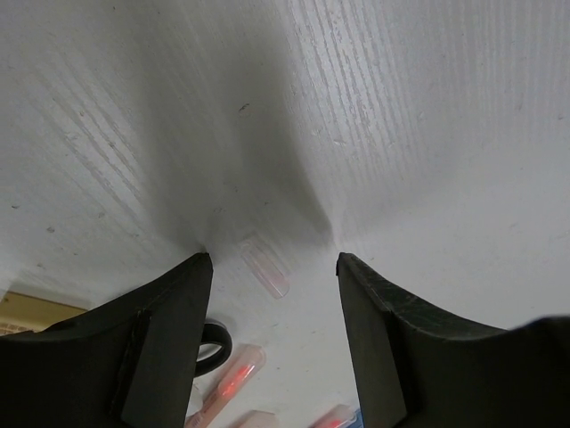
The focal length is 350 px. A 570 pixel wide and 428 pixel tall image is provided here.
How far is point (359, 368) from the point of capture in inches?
4.13

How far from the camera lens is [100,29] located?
93mm

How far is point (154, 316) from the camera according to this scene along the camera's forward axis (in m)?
0.09

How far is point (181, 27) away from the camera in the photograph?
0.10 metres

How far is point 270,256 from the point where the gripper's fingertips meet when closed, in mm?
6

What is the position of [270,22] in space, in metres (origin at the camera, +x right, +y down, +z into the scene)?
(-0.005, -0.056, 0.100)

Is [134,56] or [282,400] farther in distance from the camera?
[282,400]

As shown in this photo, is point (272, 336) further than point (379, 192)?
Yes

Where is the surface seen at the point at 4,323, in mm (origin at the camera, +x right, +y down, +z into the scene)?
(-111, 41, 135)

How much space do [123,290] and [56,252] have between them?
0.03 m

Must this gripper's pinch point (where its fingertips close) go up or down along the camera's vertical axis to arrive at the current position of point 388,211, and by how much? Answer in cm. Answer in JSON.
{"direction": "up", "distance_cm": 1.9}

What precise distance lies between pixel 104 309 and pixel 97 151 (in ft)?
0.18

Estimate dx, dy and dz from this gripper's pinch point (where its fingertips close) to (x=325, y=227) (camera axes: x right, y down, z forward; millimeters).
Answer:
(22, -12, 1)

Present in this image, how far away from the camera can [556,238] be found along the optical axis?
18.6 cm

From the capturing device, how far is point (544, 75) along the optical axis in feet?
0.41

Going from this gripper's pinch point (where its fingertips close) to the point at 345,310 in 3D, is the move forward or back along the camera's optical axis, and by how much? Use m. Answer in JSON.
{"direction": "back", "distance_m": 0.020}

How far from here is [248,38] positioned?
101 millimetres

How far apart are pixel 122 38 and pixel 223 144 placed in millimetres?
41

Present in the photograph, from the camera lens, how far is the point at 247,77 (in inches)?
4.23

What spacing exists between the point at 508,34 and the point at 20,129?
6.23 inches

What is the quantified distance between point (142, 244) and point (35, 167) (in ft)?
0.15

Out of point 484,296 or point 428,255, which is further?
point 484,296

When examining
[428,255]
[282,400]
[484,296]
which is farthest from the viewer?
[282,400]

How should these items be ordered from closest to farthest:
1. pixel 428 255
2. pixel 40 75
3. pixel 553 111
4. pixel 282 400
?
pixel 40 75 → pixel 553 111 → pixel 428 255 → pixel 282 400

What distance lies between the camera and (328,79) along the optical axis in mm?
113

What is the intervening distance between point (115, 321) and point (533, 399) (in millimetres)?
74

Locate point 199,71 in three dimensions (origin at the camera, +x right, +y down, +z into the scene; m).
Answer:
(-0.026, -0.044, 0.104)
